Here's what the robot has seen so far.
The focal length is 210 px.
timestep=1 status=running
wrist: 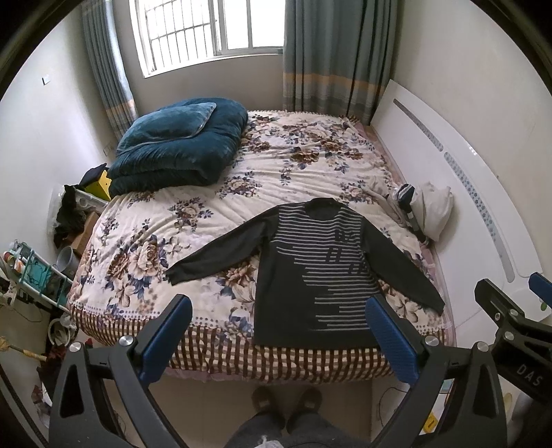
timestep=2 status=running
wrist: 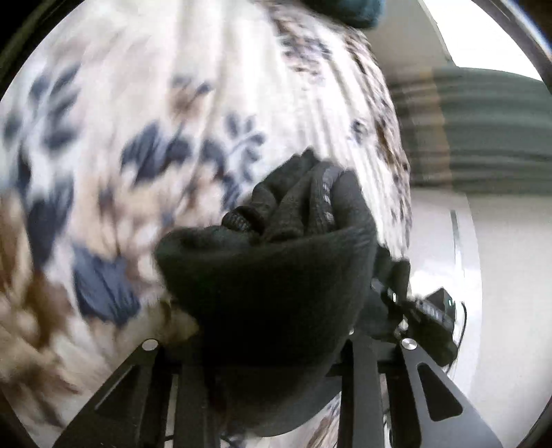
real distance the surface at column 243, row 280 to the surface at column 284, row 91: 9 in
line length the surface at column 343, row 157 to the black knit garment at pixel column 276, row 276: 13 in
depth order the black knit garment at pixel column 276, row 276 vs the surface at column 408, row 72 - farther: the surface at column 408, row 72
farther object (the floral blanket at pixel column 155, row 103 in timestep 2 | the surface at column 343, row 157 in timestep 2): the surface at column 343, row 157 in timestep 2
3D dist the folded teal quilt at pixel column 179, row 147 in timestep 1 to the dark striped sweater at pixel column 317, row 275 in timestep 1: 33 in
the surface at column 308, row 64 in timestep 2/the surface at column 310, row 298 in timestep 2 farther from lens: the surface at column 308, row 64 in timestep 2
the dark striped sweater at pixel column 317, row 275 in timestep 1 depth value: 28 in
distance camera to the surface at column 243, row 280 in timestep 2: 3 in
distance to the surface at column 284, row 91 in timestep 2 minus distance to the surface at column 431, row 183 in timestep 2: -36 in
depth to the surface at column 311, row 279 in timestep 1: 28 in
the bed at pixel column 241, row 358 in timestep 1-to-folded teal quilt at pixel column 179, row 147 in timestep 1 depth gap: 13 in
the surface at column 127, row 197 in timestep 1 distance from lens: 38 in
